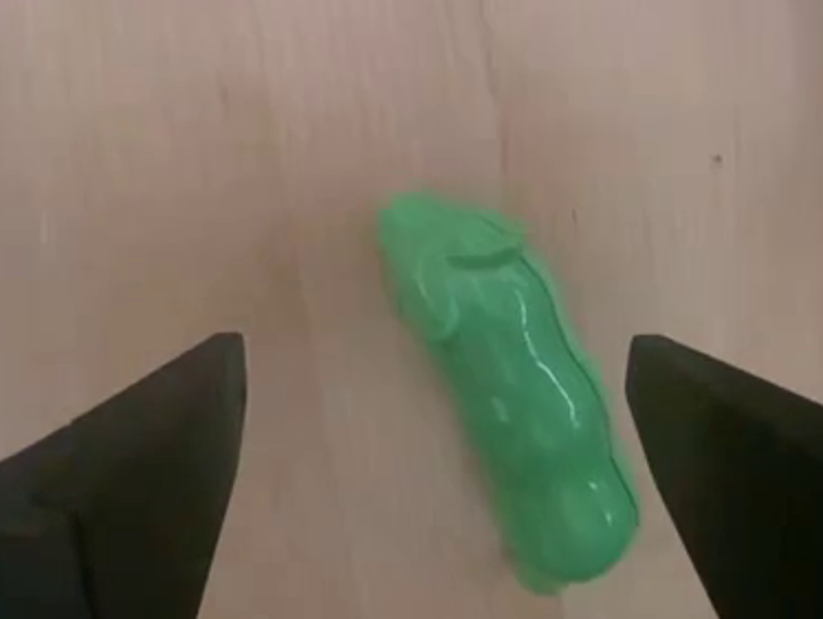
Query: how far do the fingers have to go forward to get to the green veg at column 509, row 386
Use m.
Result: 0.016 metres.
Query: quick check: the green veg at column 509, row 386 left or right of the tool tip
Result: Right.
